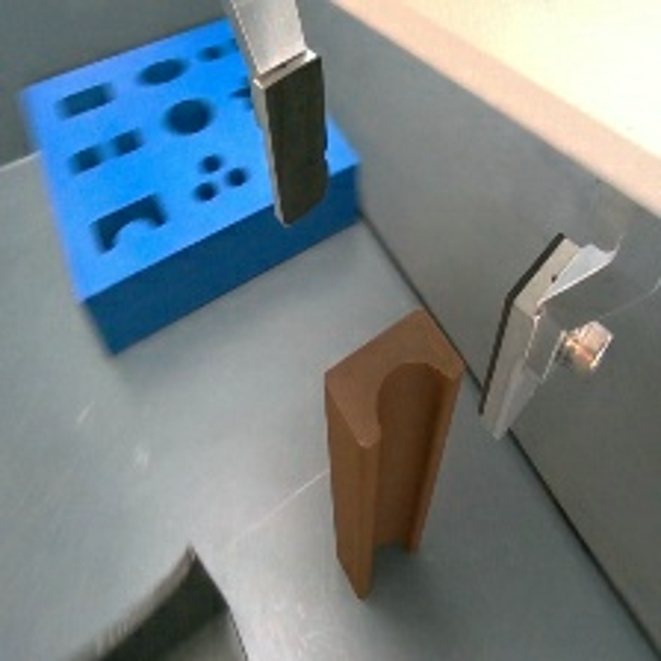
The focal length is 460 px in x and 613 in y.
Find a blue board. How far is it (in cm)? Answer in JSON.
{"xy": [154, 169], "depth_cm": 37.6}
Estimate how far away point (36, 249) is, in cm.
40.4
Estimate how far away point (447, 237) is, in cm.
36.6
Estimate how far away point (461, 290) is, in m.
0.356
